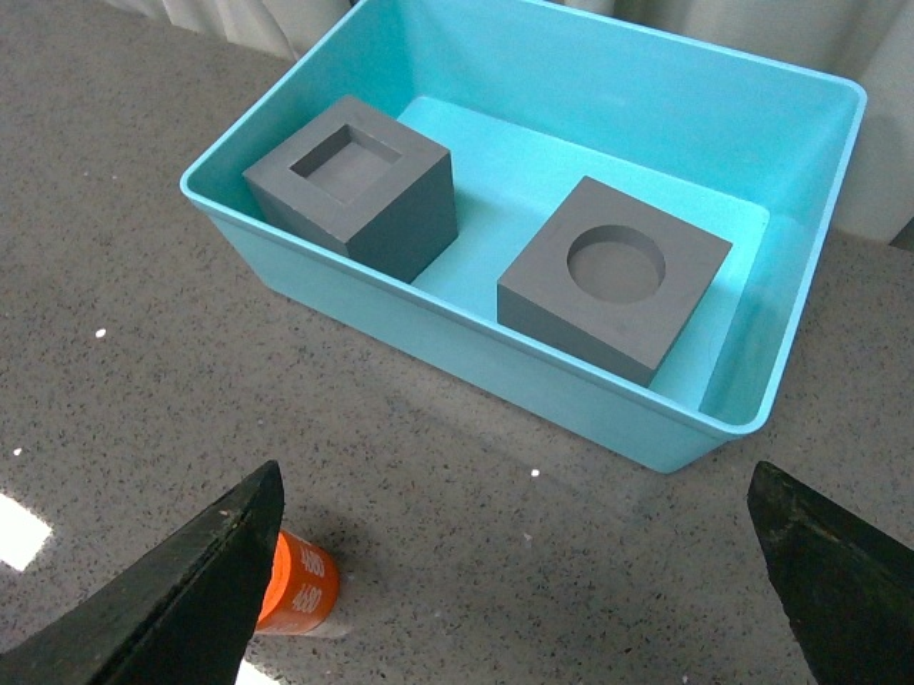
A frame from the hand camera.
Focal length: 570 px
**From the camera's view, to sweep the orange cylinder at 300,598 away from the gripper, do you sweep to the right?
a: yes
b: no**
b

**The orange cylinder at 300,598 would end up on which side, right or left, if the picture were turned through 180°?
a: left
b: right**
b

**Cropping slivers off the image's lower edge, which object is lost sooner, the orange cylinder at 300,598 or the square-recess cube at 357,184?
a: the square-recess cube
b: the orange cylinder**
b

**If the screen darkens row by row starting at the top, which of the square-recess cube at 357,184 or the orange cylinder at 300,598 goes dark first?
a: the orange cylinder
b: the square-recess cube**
b

